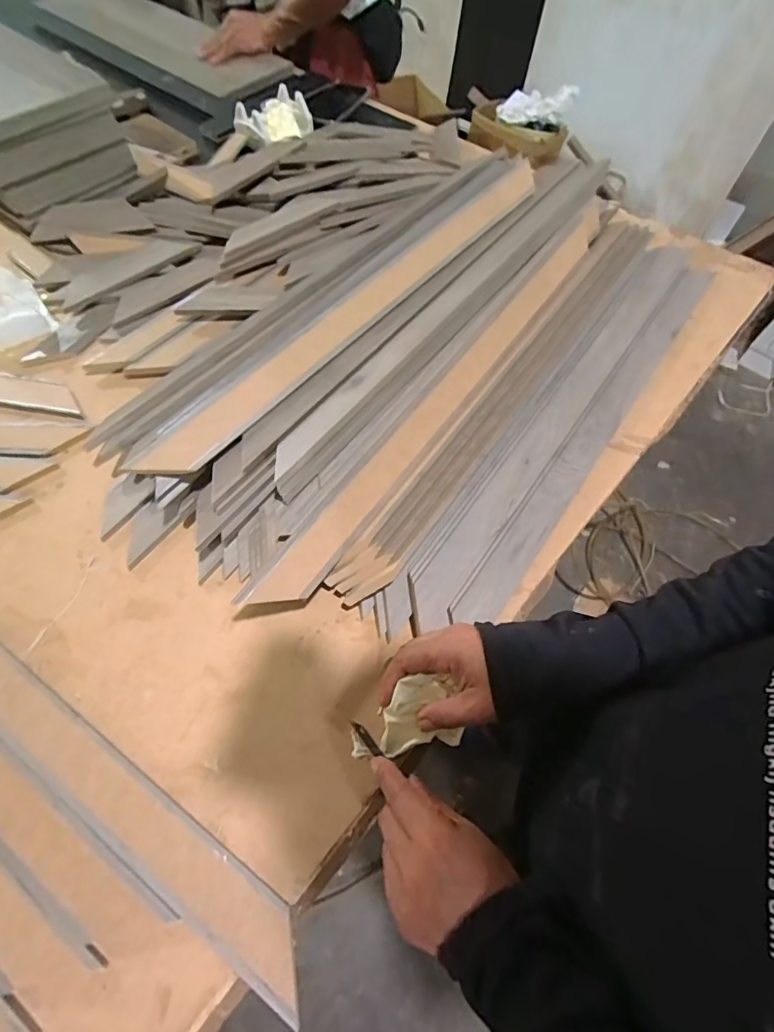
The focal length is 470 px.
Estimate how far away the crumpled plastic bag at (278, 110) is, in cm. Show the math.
Edges: (234, 129), (305, 99)
True size ≈ 13.5 cm
Size in pixels = √((305 − 234)² + (129 − 99)²) = 77 px
Depth = focal length × true size / size in pixels = 470 × 13.5 / 77 = 82.4 cm
